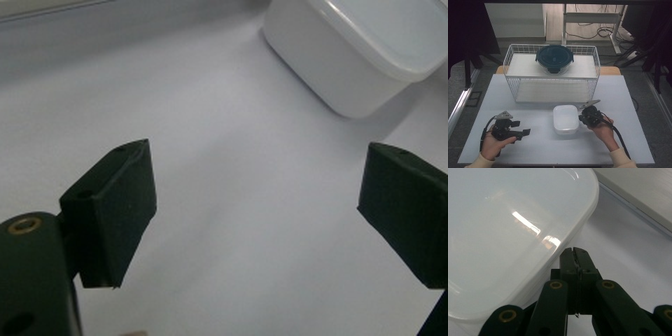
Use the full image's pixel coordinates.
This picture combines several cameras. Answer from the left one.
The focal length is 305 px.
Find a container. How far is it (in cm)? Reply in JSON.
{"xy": [367, 48], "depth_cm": 18.0}
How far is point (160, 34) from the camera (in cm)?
21.9
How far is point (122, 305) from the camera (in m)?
0.139
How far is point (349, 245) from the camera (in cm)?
19.2
